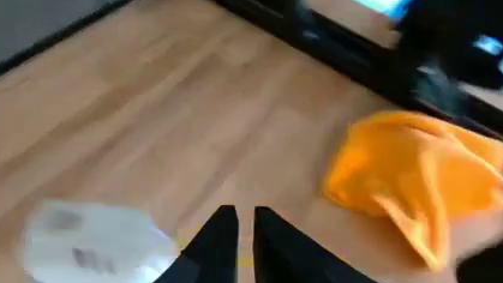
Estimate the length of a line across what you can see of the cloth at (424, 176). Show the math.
Actual size ≈ 15.6 cm
Opposite edges: (352, 126), (475, 211)
Size in pixels = sqrt((475 - 352)^2 + (211 - 126)^2) = 150 px
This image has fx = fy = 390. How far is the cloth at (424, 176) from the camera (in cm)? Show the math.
Distance from the camera = focal length * actual size / size in pixels = 390 * 15.6 / 150 = 40.6 cm
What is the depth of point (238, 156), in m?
0.426
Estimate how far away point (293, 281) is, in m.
0.066
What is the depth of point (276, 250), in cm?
7.7
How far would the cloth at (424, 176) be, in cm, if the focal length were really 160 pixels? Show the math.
Distance from the camera = focal length * actual size / size in pixels = 160 * 15.6 / 150 = 16.6 cm
